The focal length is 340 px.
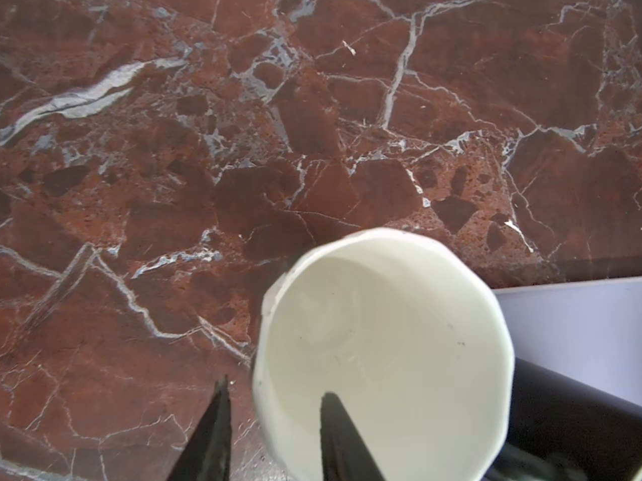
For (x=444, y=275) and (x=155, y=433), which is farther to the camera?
(x=155, y=433)

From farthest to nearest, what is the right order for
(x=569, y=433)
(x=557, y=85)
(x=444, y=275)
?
(x=557, y=85)
(x=569, y=433)
(x=444, y=275)

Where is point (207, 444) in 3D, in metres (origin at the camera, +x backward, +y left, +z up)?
(-0.073, 0.025, -0.041)

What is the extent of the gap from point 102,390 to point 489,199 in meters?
0.28

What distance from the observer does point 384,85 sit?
236 millimetres

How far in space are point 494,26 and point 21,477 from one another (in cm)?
41.1

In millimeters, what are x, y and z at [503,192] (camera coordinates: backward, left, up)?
(-253, -124, 33)

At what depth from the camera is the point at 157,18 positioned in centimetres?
20.3

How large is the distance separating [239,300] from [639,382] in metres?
0.28

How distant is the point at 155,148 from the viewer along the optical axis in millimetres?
200

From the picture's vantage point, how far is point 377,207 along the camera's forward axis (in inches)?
9.15

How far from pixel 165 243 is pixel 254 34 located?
0.14m

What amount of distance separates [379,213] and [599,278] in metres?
0.16

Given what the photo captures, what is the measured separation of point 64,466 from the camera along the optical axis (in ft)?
0.60

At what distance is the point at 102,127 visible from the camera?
193 mm

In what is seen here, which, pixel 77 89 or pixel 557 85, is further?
pixel 557 85

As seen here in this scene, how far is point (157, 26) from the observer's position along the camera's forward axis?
202 mm

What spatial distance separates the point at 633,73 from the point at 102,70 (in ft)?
1.25

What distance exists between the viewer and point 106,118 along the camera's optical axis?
19.4cm

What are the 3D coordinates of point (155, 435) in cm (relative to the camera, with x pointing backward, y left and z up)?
(-19.6, 10.0, -10.9)

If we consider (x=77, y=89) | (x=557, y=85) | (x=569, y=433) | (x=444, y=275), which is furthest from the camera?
(x=557, y=85)

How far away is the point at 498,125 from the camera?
0.835 ft

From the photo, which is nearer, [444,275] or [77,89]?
[444,275]
